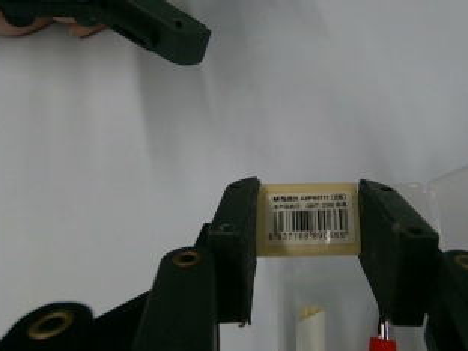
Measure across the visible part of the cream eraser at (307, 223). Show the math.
Physical span ≈ 1.8 cm
Endpoints: (306, 185), (308, 254)
Apparent span = √((308 − 306)² + (254 − 185)²) = 69 px
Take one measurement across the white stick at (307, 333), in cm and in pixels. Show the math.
Physical span ≈ 1.3 cm
Endpoints: (297, 333), (325, 333)
Apparent span = 325 − 297 = 28 px
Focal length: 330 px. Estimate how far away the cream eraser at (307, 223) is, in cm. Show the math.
Distance from the camera = focal length × physical span / apparent span = 330 × 1.8 / 69 = 8.6 cm
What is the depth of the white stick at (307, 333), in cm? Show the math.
Distance from the camera = focal length × physical span / apparent span = 330 × 1.3 / 28 = 15.3 cm
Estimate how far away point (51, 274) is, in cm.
16.8
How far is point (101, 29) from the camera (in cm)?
22.4
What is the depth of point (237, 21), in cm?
22.6
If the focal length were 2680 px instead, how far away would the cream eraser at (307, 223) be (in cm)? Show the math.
Distance from the camera = focal length × physical span / apparent span = 2680 × 1.8 / 69 = 69.9 cm
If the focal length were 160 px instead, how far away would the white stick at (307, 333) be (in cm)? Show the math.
Distance from the camera = focal length × physical span / apparent span = 160 × 1.3 / 28 = 7.4 cm
